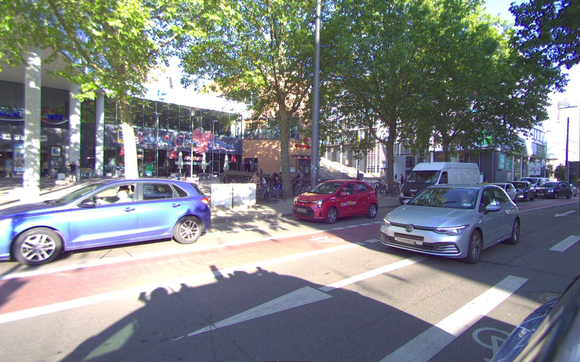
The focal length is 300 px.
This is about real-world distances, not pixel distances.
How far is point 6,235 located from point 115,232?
1.57 metres

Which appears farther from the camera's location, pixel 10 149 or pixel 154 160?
pixel 154 160

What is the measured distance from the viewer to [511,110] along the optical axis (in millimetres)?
24993

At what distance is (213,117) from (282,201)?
38100 mm

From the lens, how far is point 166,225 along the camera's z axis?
21.3 feet

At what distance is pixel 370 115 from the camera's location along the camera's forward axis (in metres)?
25.0

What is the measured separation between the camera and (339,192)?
10613 millimetres

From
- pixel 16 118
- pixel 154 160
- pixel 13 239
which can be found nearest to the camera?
pixel 13 239

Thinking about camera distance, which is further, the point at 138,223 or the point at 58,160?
the point at 58,160

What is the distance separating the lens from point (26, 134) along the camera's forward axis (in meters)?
19.7

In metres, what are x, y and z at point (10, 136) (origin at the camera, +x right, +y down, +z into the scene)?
(-25.32, -3.61, 27.57)

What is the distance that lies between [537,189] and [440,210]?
27301 millimetres

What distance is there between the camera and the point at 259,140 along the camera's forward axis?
45416 millimetres

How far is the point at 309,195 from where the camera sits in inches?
415

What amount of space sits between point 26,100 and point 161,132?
19.6m

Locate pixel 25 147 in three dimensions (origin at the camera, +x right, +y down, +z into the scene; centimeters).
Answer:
(-1712, -187, 1972)

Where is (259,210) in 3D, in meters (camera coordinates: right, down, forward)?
(-1.06, 1.27, 12.17)

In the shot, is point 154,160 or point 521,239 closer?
point 521,239

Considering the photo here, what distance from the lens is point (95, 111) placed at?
111ft

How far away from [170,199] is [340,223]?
5.64m

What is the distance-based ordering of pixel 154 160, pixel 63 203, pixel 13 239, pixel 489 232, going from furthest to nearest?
1. pixel 154 160
2. pixel 489 232
3. pixel 63 203
4. pixel 13 239

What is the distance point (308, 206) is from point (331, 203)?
79 cm

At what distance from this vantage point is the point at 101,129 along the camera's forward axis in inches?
1346
